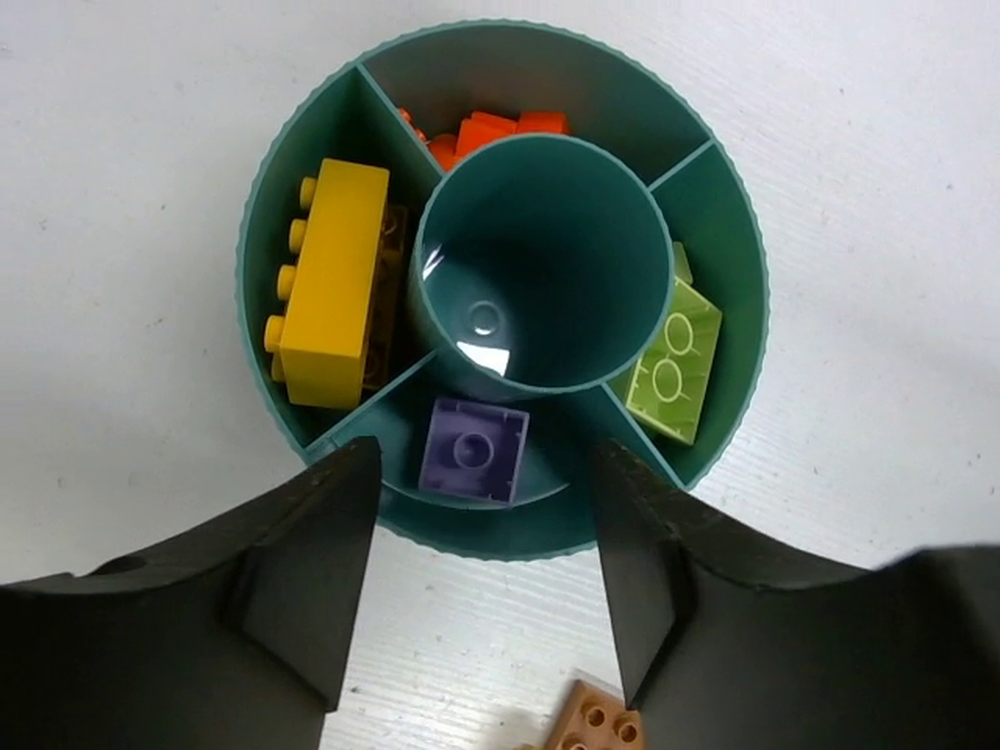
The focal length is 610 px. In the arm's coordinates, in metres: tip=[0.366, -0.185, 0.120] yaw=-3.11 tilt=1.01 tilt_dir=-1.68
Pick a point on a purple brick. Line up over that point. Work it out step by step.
Purple brick: at (474, 450)
Going straight down, the gripper lands at: (462, 449)
Offset right in the image ≈ 0.003 m
Offset up in the image ≈ 0.000 m
Image right, in the arm's axes = (cos(yaw), sin(yaw)) = (cos(-3.11), sin(-3.11)) = (-1.000, -0.032)
Image up, in the arm's axes = (-sin(yaw), cos(yaw)) = (0.032, -1.000)
Move = offset right · image right + offset up · image up = 0.003 · (-1.000, -0.032) + 0.000 · (0.032, -1.000) = (-0.003, 0.000) m
Goal = tip + move = (0.366, -0.185) + (-0.003, 0.000) = (0.363, -0.185) m
Length of the move = √((-0.003)² + 0.000²) = 0.003 m
Lined up to begin with (within 0.02 m)? 0.003 < 0.02, so yes
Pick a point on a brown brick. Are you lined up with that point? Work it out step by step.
Brown brick: at (594, 724)
Going straight down, the gripper lands at: (462, 449)
Offset right in the image ≈ 0.066 m
Offset up in the image ≈ -0.115 m
Image right, in the arm's axes = (cos(yaw), sin(yaw)) = (cos(-3.11), sin(-3.11)) = (-1.000, -0.032)
Image up, in the arm's axes = (-sin(yaw), cos(yaw)) = (0.032, -1.000)
Move = offset right · image right + offset up · image up = 0.066 · (-1.000, -0.032) + (-0.115) · (0.032, -1.000) = (-0.070, 0.113) m
Goal = tip + move = (0.366, -0.185) + (-0.070, 0.113) = (0.296, -0.072) m
Length of the move = √((-0.070)² + 0.113²) = 0.133 m
Lined up (within 0.02 m)? 0.133 ≥ 0.02, so no
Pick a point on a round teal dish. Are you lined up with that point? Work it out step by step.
Round teal dish: at (272, 188)
Going straight down, the gripper lands at: (462, 449)
Offset right in the image ≈ -0.053 m
Offset up in the image ≈ 0.069 m
Image right, in the arm's axes = (cos(yaw), sin(yaw)) = (cos(-3.11), sin(-3.11)) = (-1.000, -0.032)
Image up, in the arm's axes = (-sin(yaw), cos(yaw)) = (0.032, -1.000)
Move = offset right · image right + offset up · image up = -0.053 · (-1.000, -0.032) + 0.069 · (0.032, -1.000) = (0.055, -0.067) m
Goal = tip + move = (0.366, -0.185) + (0.055, -0.067) = (0.421, -0.252) m
Length of the move = √(0.055² + (-0.067)²) = 0.087 m
Lined up (within 0.02 m)? 0.087 ≥ 0.02, so no
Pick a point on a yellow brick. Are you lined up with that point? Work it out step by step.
Yellow brick: at (335, 282)
Going straight down, the gripper lands at: (462, 449)
Offset right in the image ≈ -0.037 m
Offset up in the image ≈ 0.044 m
Image right, in the arm's axes = (cos(yaw), sin(yaw)) = (cos(-3.11), sin(-3.11)) = (-1.000, -0.032)
Image up, in the arm's axes = (-sin(yaw), cos(yaw)) = (0.032, -1.000)
Move = offset right · image right + offset up · image up = -0.037 · (-1.000, -0.032) + 0.044 · (0.032, -1.000) = (0.038, -0.043) m
Goal = tip + move = (0.366, -0.185) + (0.038, -0.043) = (0.404, -0.228) m
Length of the move = √(0.038² + (-0.043)²) = 0.057 m
Lined up (within 0.02 m)? 0.057 ≥ 0.02, so no
